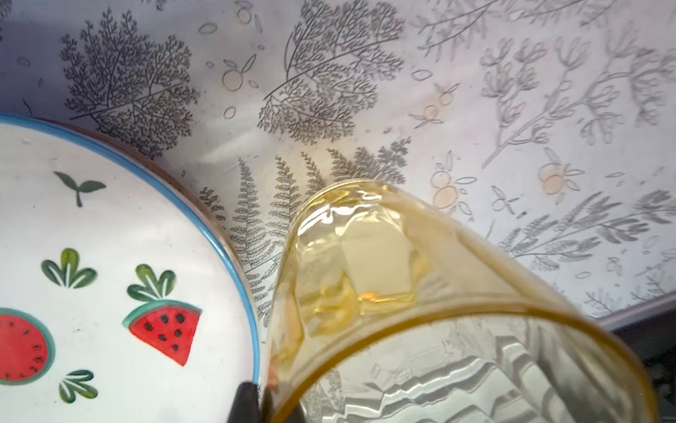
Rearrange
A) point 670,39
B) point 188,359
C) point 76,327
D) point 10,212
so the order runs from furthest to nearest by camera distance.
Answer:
point 670,39 > point 188,359 > point 76,327 > point 10,212

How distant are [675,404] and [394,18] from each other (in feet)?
0.935

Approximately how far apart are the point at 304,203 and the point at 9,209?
0.128 meters

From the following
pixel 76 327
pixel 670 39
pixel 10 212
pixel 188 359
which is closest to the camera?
pixel 10 212

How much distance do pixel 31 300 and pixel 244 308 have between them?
0.092 metres

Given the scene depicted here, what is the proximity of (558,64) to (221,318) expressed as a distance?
0.194 metres

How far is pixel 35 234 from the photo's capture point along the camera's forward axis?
0.134 metres

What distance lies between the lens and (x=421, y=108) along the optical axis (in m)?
0.190

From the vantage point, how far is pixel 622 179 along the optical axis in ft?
0.762

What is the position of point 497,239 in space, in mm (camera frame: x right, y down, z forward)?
(84, 13, 228)

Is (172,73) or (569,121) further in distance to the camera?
(569,121)

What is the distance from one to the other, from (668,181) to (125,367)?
11.62 inches

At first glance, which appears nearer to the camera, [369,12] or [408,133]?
[369,12]

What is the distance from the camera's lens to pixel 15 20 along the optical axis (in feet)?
0.430

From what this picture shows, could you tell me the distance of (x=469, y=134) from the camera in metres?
0.202

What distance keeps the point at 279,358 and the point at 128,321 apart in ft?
0.342

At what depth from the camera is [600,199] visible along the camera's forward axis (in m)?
0.234

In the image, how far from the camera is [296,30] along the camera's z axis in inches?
6.40

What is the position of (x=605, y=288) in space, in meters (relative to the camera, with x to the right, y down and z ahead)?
(0.152, 0.040, 0.259)

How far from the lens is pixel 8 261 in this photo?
135 mm

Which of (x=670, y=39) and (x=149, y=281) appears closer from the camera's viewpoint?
(x=149, y=281)

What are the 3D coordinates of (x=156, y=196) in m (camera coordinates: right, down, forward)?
(-0.071, -0.005, 0.136)

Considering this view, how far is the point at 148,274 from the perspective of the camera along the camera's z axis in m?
0.153
